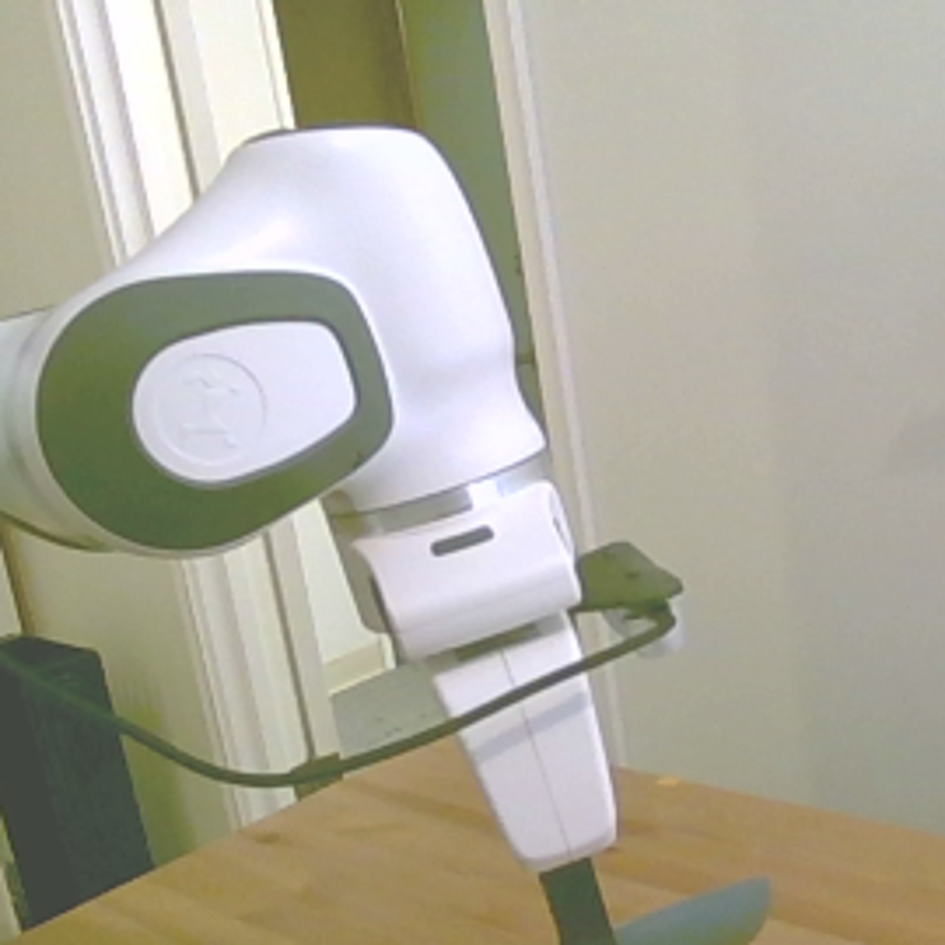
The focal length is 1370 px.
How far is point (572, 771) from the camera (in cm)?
43.5
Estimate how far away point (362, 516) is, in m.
0.47
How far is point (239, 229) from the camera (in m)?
0.43
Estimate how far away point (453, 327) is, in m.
0.46
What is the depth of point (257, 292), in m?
0.42
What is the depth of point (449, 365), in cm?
46.3
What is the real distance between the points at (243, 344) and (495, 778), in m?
0.15
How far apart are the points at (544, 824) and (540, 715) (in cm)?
3.5
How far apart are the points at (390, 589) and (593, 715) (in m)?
0.08
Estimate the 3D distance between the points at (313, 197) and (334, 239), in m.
0.01
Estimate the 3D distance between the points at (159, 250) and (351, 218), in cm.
6.1
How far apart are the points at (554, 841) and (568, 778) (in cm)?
2.1
